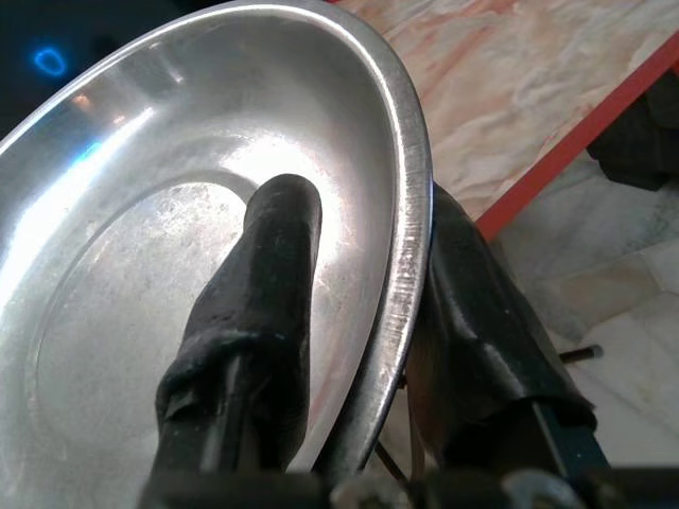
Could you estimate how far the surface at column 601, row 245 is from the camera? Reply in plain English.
105.5 cm from the camera.
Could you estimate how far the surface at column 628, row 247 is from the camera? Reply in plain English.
100.2 cm from the camera.
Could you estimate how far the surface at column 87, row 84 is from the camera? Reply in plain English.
18.0 cm from the camera.
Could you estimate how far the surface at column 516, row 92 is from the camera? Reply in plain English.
27.3 cm from the camera.
